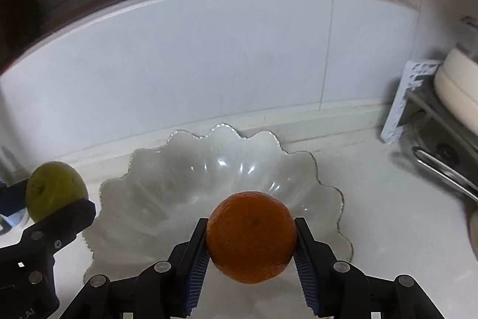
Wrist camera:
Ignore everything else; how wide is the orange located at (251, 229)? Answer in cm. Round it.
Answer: Probably around 4cm.
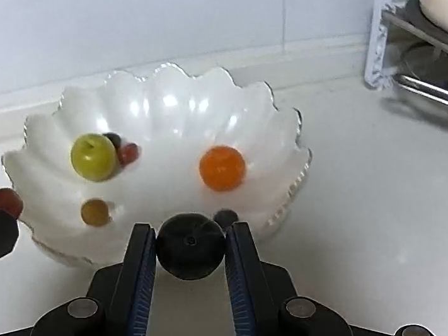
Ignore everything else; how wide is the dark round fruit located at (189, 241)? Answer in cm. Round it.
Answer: Probably around 2cm.
